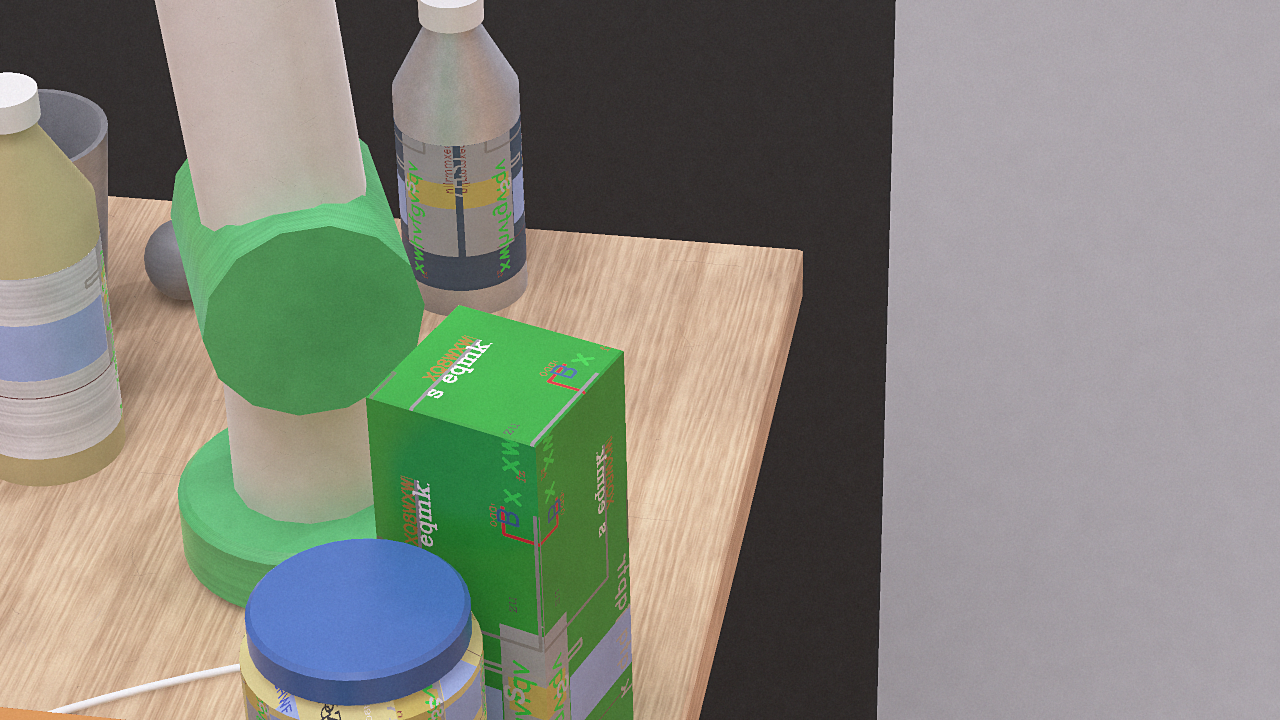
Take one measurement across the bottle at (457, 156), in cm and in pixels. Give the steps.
Actual size ≈ 5.8 cm
Endpoints: (396, 160), (521, 153)
Size in pixels = √((521 − 396)² + (160 − 153)²) = 125 px
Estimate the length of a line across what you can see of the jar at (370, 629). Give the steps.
Actual size ≈ 8.2 cm
Endpoints: (246, 629), (479, 629)
Size in pixels = 479 − 246 = 233 px
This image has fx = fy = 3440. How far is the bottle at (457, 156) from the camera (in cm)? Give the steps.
Distance = focal length × actual size ÷ size in pixels = 3440 × 5.8 ÷ 125 = 159.6 cm
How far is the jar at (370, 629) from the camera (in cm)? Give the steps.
Distance = focal length × actual size ÷ size in pixels = 3440 × 8.2 ÷ 233 = 121.1 cm
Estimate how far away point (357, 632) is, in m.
1.202
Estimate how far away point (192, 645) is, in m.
1.440
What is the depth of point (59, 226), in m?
1.468
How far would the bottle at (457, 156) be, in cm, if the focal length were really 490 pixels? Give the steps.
Distance = focal length × actual size ÷ size in pixels = 490 × 5.8 ÷ 125 = 22.7 cm
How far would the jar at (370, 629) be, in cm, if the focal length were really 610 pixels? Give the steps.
Distance = focal length × actual size ÷ size in pixels = 610 × 8.2 ÷ 233 = 21.5 cm
